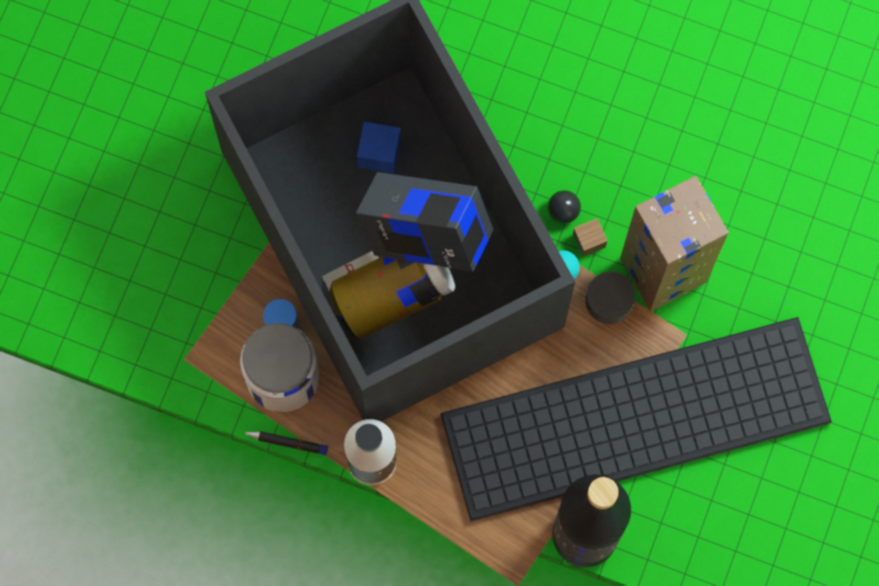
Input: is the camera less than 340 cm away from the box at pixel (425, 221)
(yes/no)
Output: yes
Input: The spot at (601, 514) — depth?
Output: 251 cm.
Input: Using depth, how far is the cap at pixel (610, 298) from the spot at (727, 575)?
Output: Just about 35 cm.
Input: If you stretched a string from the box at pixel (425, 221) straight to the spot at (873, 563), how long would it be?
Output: About 67 cm, straight-line.
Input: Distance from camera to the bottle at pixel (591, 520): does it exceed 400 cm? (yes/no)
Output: no
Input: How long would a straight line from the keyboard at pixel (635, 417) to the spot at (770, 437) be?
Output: I'd say 16 cm.
